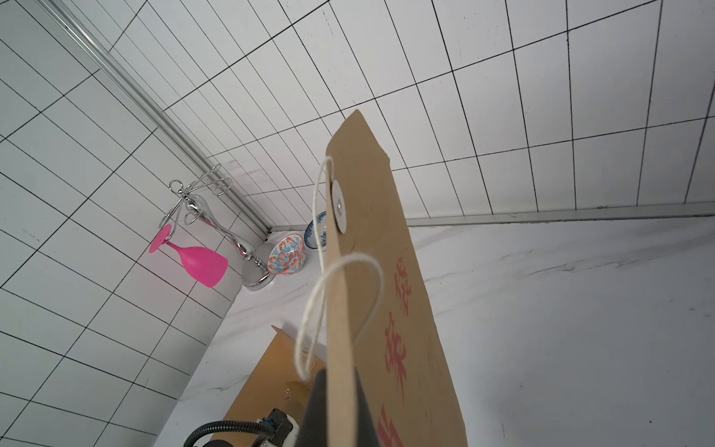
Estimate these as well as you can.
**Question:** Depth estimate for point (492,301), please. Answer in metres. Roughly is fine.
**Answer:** 0.52

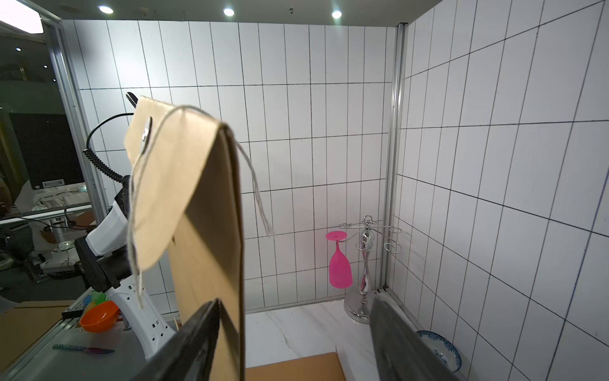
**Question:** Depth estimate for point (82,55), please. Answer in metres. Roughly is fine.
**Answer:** 0.60

